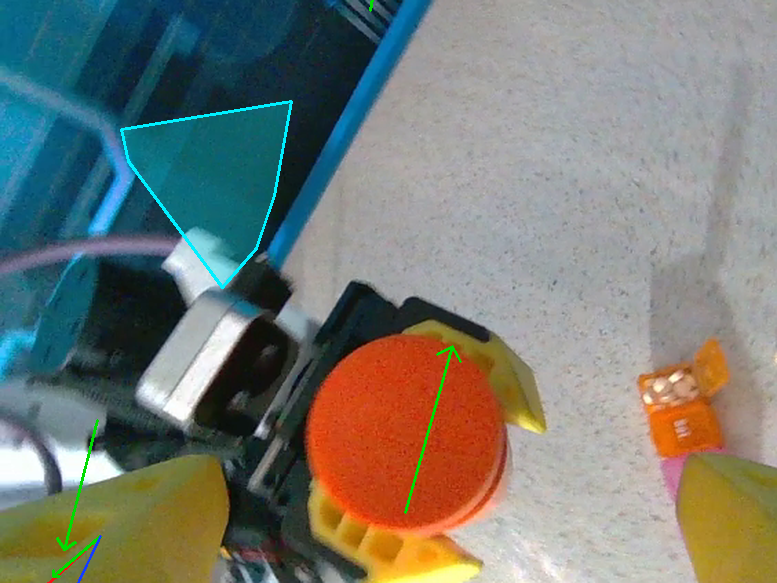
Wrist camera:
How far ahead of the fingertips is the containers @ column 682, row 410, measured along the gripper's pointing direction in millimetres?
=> 210 millimeters.
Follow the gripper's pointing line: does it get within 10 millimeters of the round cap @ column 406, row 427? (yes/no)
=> No.
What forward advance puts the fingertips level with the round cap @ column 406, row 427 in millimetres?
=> 39 millimeters.
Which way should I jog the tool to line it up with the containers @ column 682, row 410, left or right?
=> Right.
